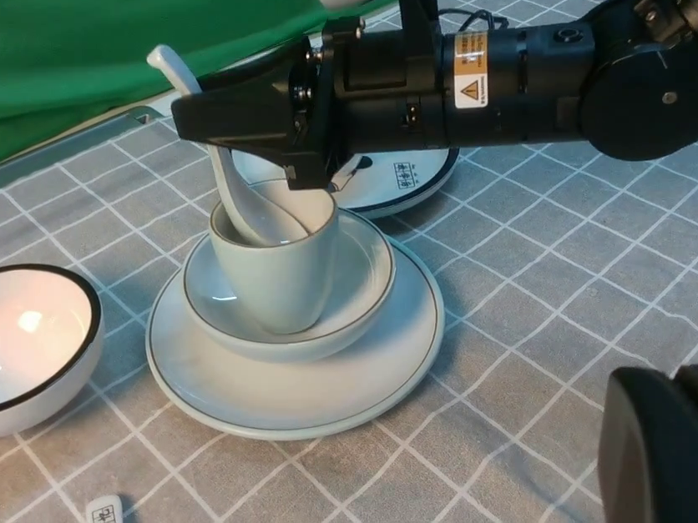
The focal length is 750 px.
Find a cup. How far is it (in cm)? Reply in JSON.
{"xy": [280, 275], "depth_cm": 40.4}
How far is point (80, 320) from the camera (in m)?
0.435
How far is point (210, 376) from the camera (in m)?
0.441
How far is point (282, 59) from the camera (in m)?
0.382
